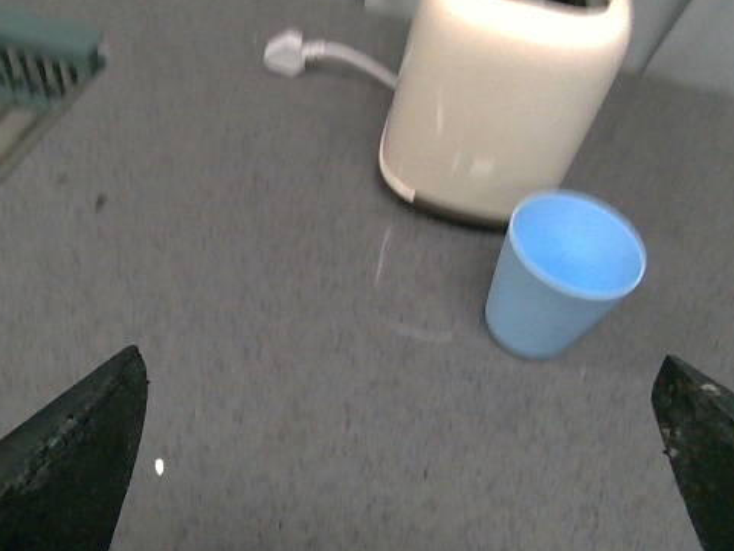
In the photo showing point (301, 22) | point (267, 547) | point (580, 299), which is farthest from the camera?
point (301, 22)

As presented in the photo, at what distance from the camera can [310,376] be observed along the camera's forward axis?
36.3cm

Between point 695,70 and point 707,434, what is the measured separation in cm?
66.0

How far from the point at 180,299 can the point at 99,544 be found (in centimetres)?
30.8

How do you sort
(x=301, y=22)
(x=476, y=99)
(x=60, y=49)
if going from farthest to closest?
(x=301, y=22) → (x=60, y=49) → (x=476, y=99)

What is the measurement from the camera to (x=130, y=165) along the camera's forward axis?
0.45 meters

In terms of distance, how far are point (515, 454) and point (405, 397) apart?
69 millimetres

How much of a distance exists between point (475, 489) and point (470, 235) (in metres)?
0.19

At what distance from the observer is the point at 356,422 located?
350 millimetres

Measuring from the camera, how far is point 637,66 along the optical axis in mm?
646

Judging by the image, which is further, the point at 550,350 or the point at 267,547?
the point at 550,350

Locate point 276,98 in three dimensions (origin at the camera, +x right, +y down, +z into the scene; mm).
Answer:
(-79, -155, 527)

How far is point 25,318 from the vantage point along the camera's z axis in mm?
359

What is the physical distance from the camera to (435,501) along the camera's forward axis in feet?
1.08

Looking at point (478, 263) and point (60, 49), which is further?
point (60, 49)

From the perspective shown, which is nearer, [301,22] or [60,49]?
[60,49]

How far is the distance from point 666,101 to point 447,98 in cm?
34.8

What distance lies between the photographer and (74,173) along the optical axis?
440mm

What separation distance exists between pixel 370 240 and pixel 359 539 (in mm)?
203

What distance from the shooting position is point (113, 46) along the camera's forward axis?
54.9 cm

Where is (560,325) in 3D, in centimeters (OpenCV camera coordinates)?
(11.1, 2.9, 35.4)

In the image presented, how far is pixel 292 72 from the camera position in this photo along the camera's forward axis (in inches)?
21.70

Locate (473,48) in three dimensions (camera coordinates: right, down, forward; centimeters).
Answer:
(6.2, -13.2, 35.2)
